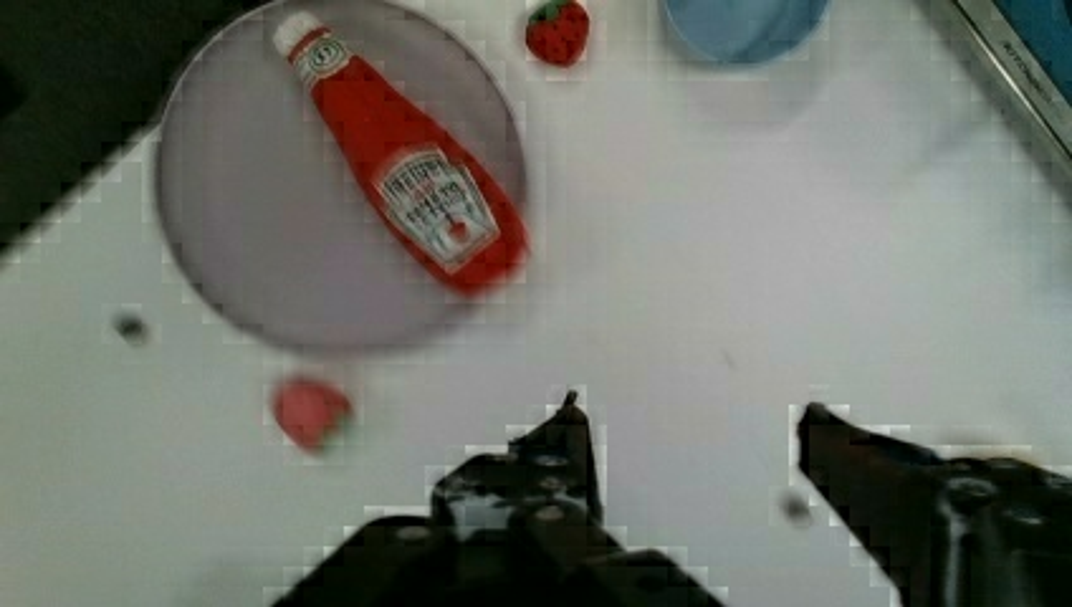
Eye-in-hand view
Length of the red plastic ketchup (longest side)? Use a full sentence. The estimated length of the red plastic ketchup is 21.2 cm.
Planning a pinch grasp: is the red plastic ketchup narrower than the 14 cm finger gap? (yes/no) yes
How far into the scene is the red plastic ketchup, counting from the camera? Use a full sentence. Along the camera's viewing axis, the red plastic ketchup is 49.5 cm out.
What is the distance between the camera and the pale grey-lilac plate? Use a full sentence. From the look of it, the pale grey-lilac plate is 52.9 cm from the camera.
